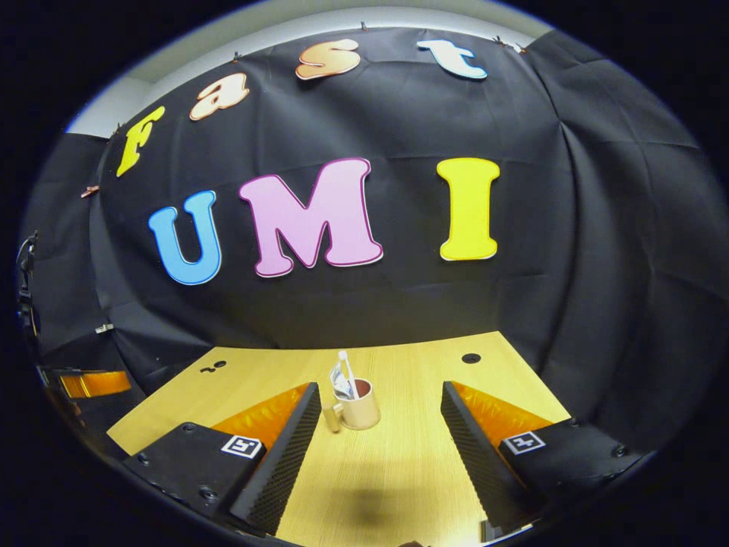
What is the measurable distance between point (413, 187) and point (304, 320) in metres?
0.53

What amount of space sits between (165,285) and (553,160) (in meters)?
1.41

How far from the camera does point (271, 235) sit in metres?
0.61

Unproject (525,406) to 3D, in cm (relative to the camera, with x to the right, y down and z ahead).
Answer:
(33.2, 30.8, 35.1)

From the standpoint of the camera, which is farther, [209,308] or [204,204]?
[209,308]

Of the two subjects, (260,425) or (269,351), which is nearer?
(260,425)

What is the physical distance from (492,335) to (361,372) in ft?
1.42

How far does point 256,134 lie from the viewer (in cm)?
54.2

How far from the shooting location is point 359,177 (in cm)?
57.3

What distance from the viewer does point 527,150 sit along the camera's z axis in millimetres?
517

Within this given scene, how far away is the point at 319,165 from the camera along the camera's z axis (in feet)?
1.86

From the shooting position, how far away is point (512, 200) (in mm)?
565

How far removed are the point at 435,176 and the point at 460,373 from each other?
57.1 cm

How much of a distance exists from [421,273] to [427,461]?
508 mm

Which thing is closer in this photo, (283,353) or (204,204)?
(204,204)

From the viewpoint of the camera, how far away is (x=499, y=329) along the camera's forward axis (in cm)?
69.1

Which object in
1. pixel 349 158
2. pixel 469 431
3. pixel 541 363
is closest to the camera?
pixel 469 431

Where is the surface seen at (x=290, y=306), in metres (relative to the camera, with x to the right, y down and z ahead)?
(-0.218, 0.109, 0.691)

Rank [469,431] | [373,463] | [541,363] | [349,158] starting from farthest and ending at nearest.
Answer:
1. [541,363]
2. [349,158]
3. [373,463]
4. [469,431]

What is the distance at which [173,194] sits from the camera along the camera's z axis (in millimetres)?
579

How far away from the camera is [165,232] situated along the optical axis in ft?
1.97

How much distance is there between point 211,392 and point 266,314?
331 mm

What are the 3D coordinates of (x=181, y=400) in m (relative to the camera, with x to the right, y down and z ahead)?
(-0.520, 0.400, 0.451)
